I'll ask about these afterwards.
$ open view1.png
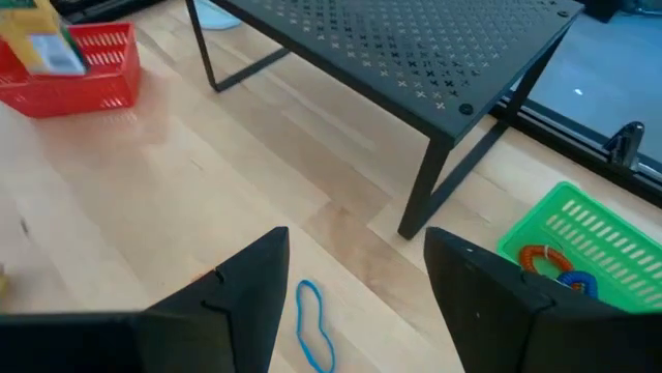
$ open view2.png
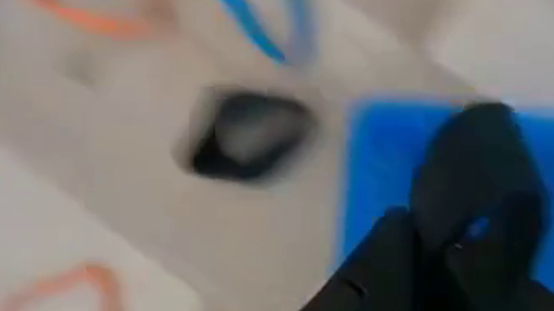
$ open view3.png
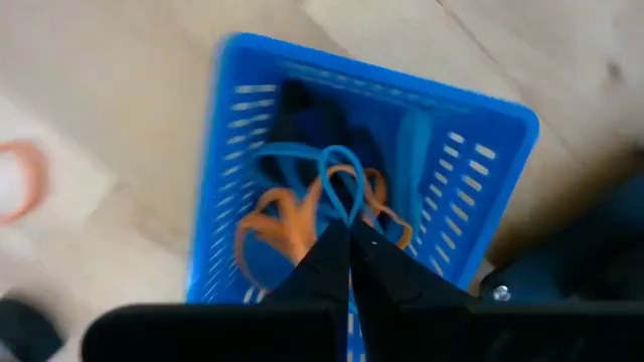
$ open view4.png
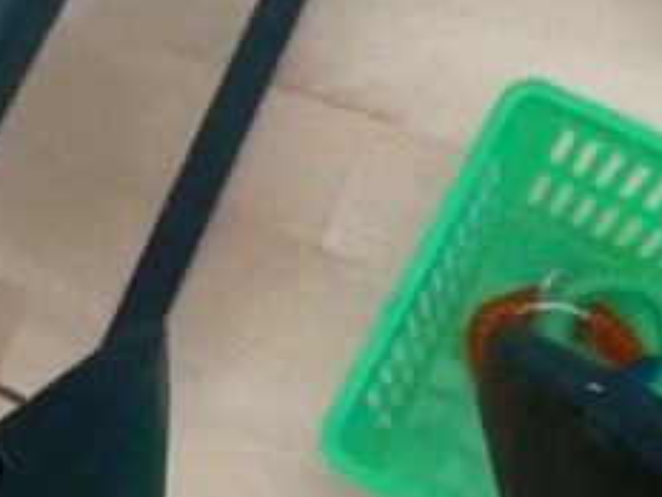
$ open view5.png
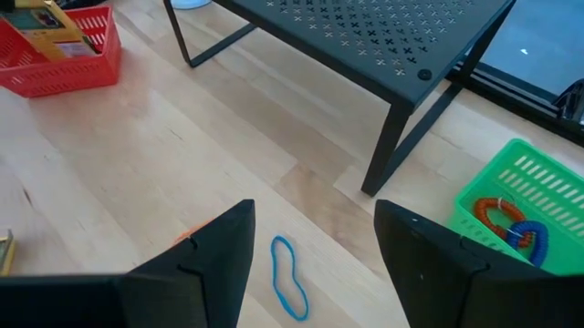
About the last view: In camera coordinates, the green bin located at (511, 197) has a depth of 12.6 inches.
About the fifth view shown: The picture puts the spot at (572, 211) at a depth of 11.4 inches.
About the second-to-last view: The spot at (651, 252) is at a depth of 11.0 inches.
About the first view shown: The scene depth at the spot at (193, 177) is 14.8 inches.
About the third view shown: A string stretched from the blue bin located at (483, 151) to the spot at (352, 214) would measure 2.4 inches.
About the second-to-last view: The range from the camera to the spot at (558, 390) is 3.5 inches.
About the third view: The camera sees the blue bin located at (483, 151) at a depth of 5.3 inches.
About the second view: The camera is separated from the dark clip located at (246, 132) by 9.0 inches.
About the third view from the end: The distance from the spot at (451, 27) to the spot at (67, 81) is 7.9 inches.
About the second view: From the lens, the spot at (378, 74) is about 8.3 inches away.
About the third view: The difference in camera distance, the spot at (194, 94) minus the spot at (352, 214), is 1.1 inches.
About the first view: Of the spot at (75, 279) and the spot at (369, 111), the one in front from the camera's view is the spot at (75, 279).
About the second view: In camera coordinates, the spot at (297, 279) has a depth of 9.1 inches.
